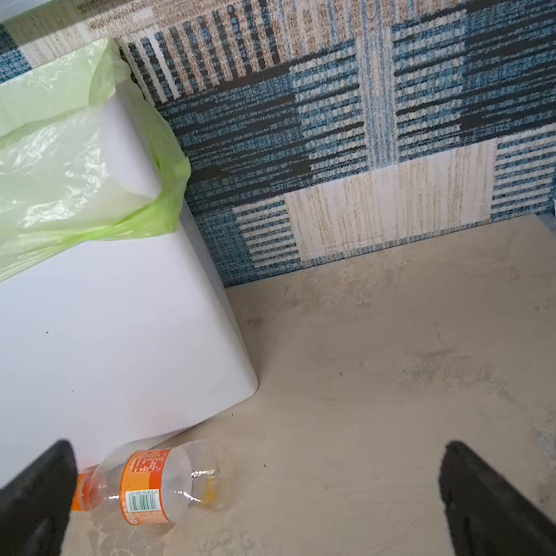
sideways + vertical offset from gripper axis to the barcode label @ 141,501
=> 3.9 inches to the left / 9.1 inches down
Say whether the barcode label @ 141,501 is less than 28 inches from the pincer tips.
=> yep
